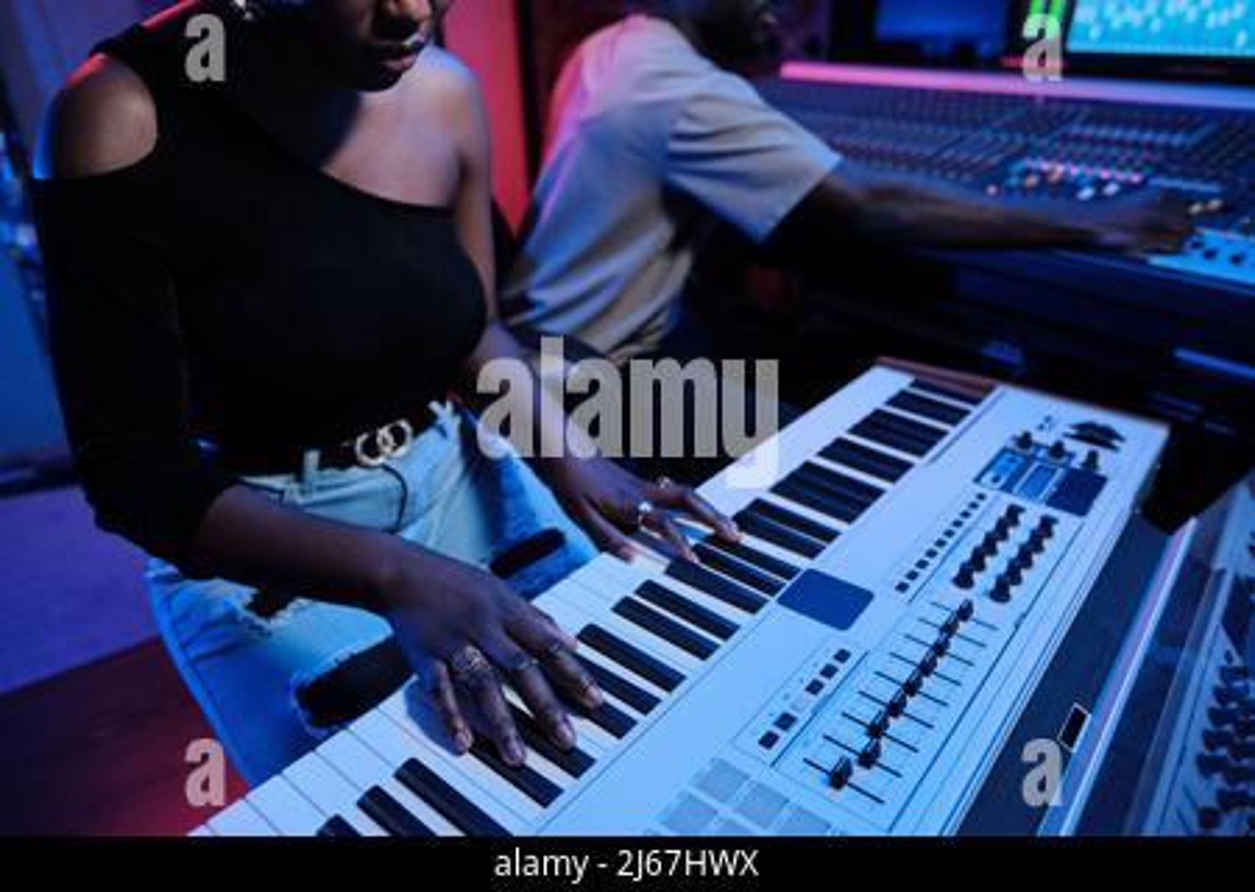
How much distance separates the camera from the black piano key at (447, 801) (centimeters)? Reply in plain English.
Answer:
The depth of the black piano key at (447, 801) is 73.0 centimeters.
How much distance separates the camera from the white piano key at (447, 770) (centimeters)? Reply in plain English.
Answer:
The depth of the white piano key at (447, 770) is 75.2 centimeters.
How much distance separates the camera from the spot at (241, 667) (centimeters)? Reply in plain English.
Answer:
The depth of the spot at (241, 667) is 100.7 centimeters.
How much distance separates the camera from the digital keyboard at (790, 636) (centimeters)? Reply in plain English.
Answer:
The depth of the digital keyboard at (790, 636) is 84.6 centimeters.
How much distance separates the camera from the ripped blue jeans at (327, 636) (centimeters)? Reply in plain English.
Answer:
The depth of the ripped blue jeans at (327, 636) is 101.9 centimeters.
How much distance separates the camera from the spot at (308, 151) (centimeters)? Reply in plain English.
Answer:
The depth of the spot at (308, 151) is 101.6 centimeters.
